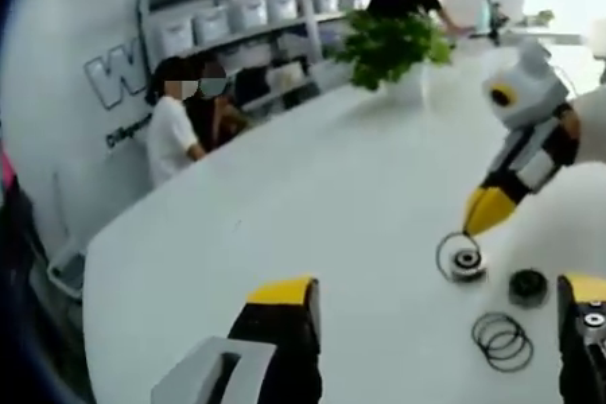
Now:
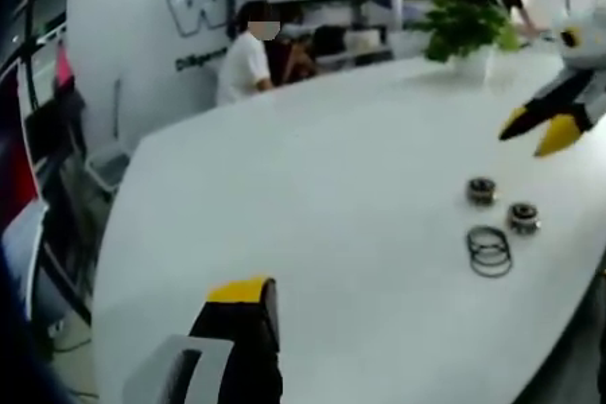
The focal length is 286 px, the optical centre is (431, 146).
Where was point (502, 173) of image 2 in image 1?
hidden
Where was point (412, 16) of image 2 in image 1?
[331, 41]
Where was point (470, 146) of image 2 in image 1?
[433, 197]
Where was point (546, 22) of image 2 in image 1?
[468, 19]
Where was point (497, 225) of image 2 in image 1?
[502, 308]
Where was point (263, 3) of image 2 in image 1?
[177, 59]
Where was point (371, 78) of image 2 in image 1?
[303, 122]
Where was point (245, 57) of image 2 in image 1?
[169, 125]
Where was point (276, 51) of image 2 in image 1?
[199, 110]
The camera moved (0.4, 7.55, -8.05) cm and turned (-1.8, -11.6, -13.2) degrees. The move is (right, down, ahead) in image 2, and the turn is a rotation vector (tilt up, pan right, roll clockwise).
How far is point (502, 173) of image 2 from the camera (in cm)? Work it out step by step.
Match in image 1: hidden, so can't triangulate
Estimated depth ≈ 42.7 cm
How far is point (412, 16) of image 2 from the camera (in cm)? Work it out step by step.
Match in image 1: (331, 41)
Lens distortion: too large to triangulate
Estimated depth ≈ 299.6 cm
